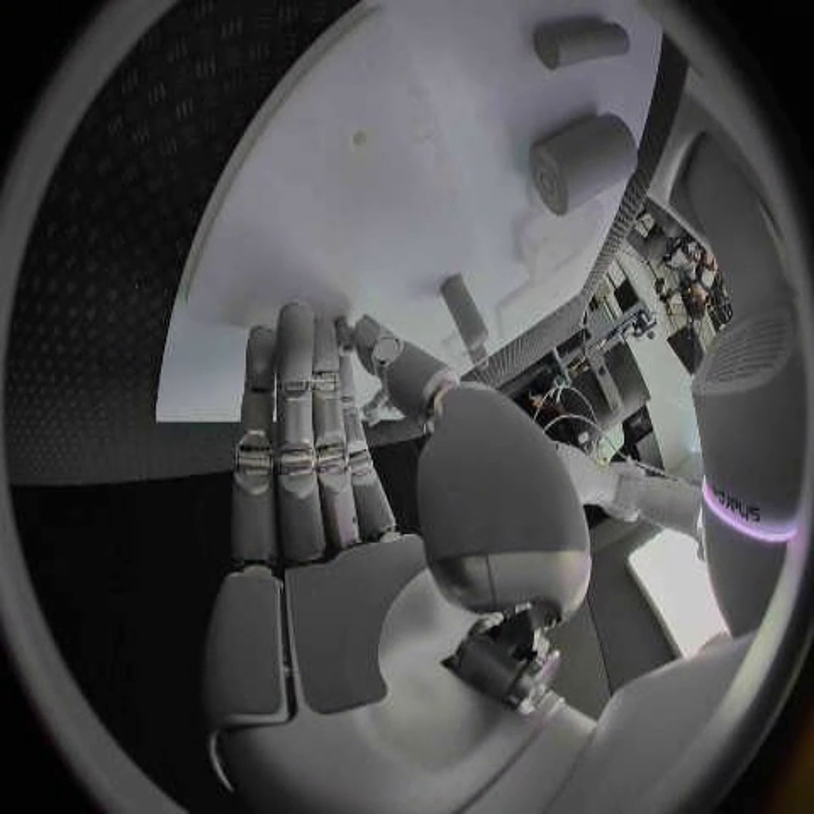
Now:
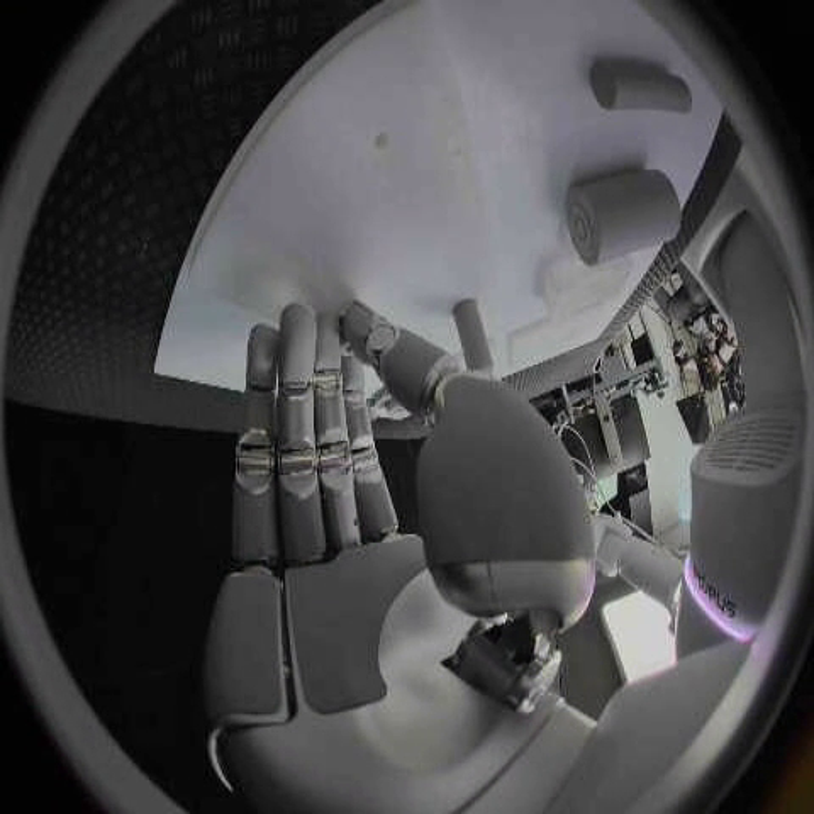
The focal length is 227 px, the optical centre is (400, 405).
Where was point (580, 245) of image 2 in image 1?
[549, 199]
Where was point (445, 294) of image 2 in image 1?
[432, 276]
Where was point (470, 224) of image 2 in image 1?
[446, 203]
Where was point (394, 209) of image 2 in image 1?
[376, 202]
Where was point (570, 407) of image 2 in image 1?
[565, 369]
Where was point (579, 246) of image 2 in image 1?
[548, 201]
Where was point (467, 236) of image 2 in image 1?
[445, 215]
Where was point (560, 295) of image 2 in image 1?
[538, 256]
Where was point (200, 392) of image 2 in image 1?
[204, 433]
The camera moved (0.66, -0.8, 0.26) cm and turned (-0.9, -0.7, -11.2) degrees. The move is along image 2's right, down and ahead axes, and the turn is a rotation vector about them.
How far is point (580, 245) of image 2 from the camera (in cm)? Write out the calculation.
Match in image 1: (549, 199)
Lens distortion: too large to triangulate
Depth ≈ 8.4 cm
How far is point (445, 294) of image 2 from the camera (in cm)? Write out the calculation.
Match in image 1: (432, 276)
Lens distortion: too large to triangulate
Depth ≈ 13.2 cm
